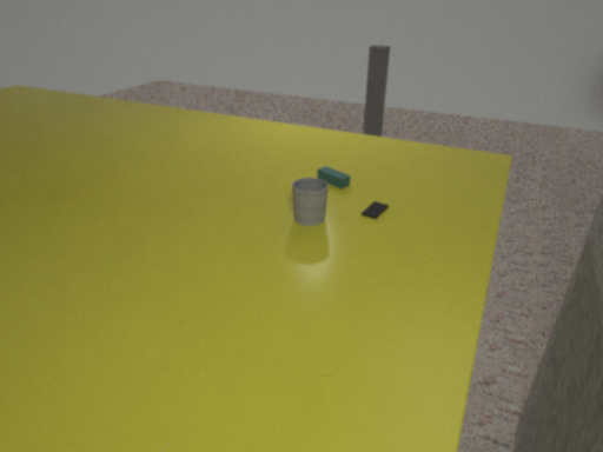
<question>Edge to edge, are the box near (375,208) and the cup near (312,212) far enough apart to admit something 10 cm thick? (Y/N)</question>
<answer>N</answer>
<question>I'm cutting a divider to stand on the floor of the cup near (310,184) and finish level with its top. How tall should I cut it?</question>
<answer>6 cm</answer>
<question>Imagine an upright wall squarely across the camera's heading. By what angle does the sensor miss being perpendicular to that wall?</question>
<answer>61 degrees</answer>
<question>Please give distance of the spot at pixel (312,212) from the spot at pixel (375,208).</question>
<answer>13 cm</answer>
